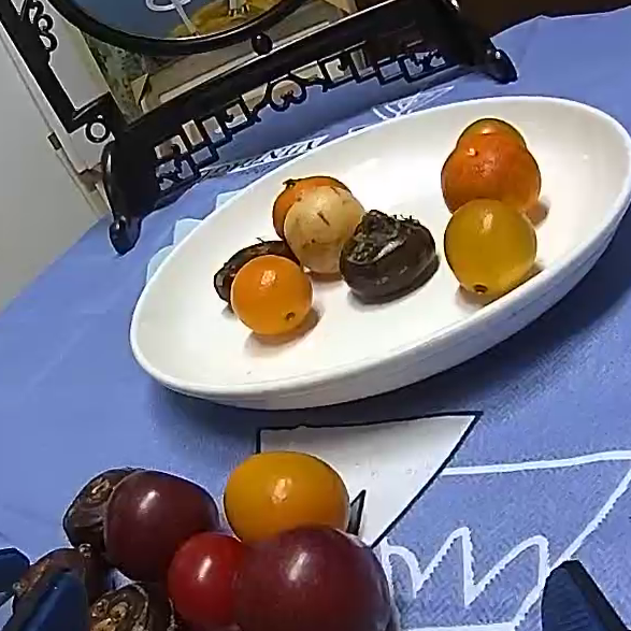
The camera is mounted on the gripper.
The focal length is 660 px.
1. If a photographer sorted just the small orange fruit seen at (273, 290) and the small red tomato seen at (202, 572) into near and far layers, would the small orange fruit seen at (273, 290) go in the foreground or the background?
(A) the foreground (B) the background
B
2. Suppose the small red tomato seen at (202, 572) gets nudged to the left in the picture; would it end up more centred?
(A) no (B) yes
A
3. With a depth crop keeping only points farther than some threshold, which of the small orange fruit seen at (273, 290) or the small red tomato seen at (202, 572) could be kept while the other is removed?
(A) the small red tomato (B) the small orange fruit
B
